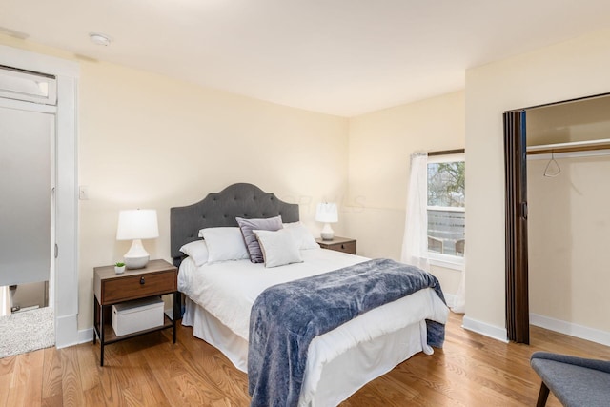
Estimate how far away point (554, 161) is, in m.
2.914
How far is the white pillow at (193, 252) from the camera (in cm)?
293.2
